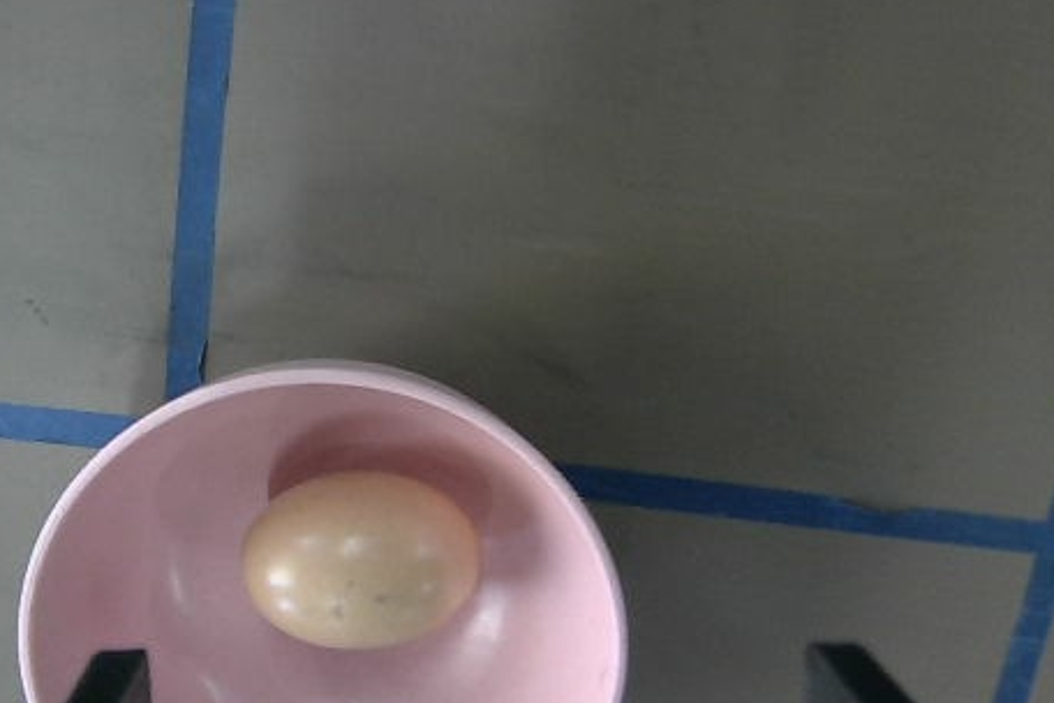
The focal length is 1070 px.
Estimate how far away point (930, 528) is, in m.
0.29
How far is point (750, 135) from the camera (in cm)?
26.6
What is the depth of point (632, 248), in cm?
27.2
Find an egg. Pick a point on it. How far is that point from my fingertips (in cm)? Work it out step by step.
Where the fingertips would meet: pixel (470, 672), depth: about 16.0 cm
Egg: pixel (359, 560), depth: about 25.1 cm
Ahead = object depth - fingertip depth = 25.1 - 16.0 = 9.1 cm
Right of the fingertips: about -1.9 cm
Down from the fingertips: about 0.7 cm
Distance = sqrt(ahead^2 + right^2 + down^2) = sqrt(9.1^2 + (-1.9)^2 + 0.7^2) = 9.3 cm
